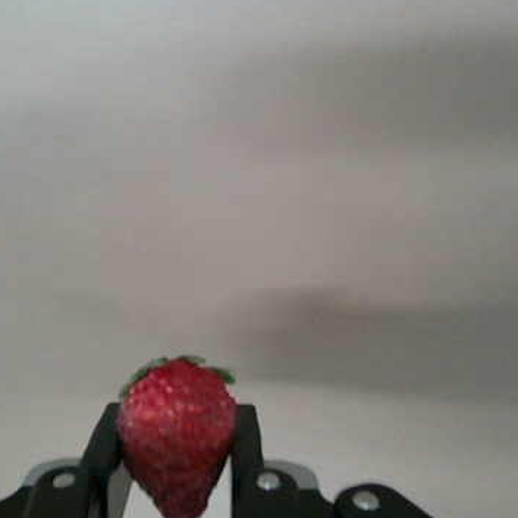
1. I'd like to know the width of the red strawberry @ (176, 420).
about 2.8 centimetres
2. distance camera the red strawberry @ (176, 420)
about 13.6 centimetres
